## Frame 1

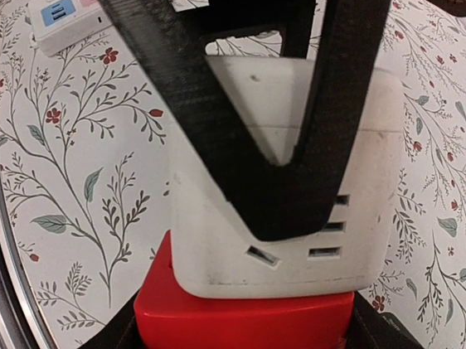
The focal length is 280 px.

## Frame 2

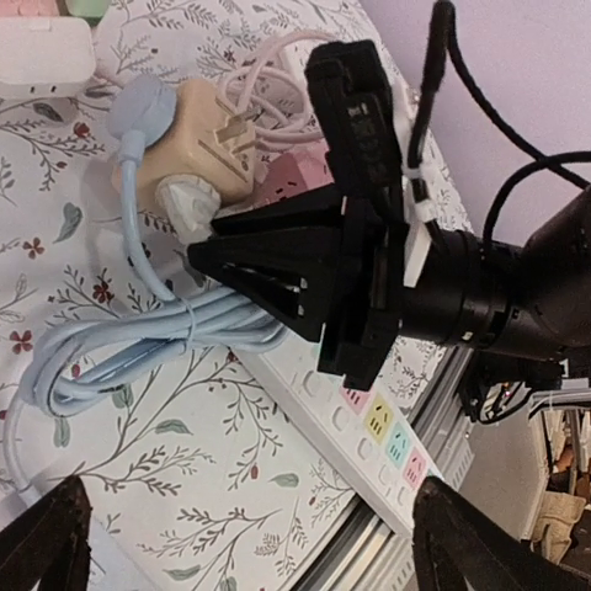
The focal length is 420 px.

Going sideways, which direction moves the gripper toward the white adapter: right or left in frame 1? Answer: Left
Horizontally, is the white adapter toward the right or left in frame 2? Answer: Left
